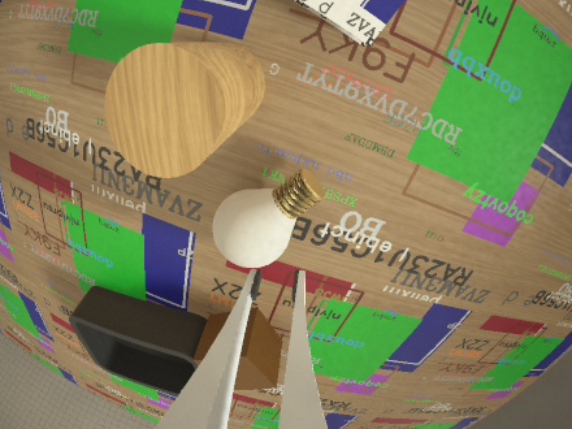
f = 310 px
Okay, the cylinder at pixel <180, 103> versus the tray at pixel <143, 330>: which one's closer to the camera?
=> the cylinder
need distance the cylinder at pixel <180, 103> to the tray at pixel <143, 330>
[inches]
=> 5.9 inches
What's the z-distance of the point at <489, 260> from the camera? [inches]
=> 5.3 inches
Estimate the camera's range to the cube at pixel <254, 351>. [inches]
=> 5.8 inches
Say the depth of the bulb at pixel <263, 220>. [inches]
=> 4.2 inches
